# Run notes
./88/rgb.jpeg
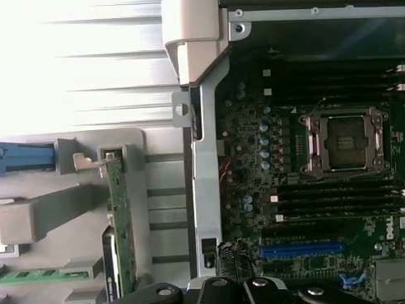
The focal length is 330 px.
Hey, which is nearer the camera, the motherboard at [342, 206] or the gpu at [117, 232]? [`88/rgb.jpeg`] I'd say the gpu.
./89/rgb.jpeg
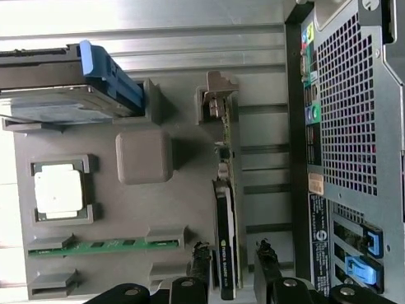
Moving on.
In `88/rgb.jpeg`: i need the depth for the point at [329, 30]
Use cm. Around 25.0 centimetres.
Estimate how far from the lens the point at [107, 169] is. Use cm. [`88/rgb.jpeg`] It's roughly 29.6 centimetres from the lens.
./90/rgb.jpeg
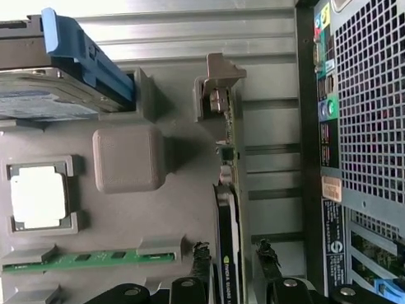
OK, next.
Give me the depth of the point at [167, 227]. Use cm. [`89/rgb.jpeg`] That's 32.0 centimetres.
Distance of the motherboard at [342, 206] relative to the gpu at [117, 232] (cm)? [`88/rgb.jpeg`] It's about 24.0 centimetres.
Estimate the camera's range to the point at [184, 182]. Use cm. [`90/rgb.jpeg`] The camera is 28.3 centimetres from the point at [184, 182].
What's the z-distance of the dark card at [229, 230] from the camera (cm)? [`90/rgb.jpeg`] I'd estimate 20.5 centimetres.
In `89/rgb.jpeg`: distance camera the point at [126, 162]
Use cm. Approximately 17.8 centimetres.
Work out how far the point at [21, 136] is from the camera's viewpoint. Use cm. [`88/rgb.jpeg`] Depth: 38.2 centimetres.
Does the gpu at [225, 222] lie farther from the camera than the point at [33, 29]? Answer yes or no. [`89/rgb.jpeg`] No.
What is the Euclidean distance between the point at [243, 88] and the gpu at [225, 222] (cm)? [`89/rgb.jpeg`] I'd say 14.4 centimetres.
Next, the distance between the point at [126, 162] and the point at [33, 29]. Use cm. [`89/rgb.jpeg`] My estimate is 23.3 centimetres.
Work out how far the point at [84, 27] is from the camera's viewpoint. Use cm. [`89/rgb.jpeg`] Roughly 32.6 centimetres.
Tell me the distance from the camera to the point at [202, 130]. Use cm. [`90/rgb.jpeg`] 28.3 centimetres or so.
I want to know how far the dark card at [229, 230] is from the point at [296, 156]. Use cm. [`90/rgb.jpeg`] Roughly 11.3 centimetres in a straight line.
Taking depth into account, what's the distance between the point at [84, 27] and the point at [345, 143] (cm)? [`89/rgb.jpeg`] Approximately 26.7 centimetres.
